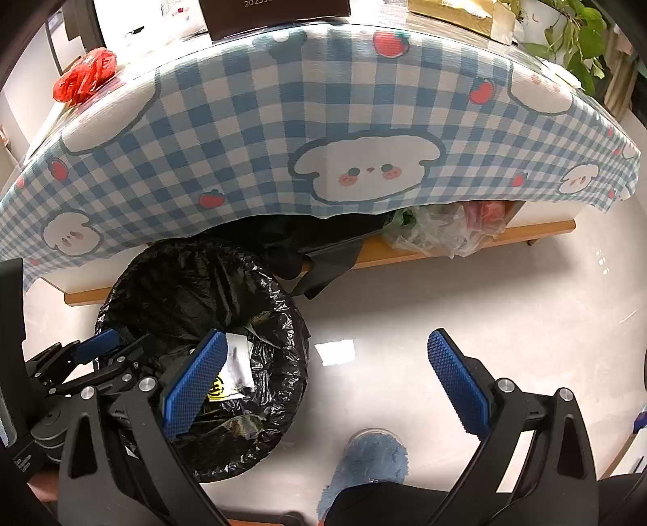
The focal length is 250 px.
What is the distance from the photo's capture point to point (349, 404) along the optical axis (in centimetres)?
41.9

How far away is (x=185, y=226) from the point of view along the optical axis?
21.6 cm

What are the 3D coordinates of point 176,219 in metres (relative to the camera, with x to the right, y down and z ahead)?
(-0.145, -0.041, 0.202)

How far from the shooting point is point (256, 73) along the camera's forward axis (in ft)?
0.351

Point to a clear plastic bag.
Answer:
(441, 233)

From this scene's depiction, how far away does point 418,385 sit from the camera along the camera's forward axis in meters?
0.429

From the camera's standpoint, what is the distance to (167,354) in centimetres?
33.2

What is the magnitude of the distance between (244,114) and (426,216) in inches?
9.70

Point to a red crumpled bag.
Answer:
(85,79)

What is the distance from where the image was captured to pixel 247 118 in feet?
0.439

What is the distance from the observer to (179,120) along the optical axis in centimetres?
11.8

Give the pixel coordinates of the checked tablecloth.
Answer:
(263, 121)

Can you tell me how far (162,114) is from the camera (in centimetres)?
10.9

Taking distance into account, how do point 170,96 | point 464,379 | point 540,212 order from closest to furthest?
point 464,379
point 170,96
point 540,212

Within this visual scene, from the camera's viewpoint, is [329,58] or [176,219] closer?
[329,58]

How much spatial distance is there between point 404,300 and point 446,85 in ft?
1.445

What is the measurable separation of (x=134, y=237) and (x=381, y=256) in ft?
1.078

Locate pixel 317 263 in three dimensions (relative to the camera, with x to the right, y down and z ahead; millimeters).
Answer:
(-17, 0, 346)

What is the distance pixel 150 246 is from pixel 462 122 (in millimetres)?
373

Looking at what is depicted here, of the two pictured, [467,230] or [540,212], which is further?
[540,212]
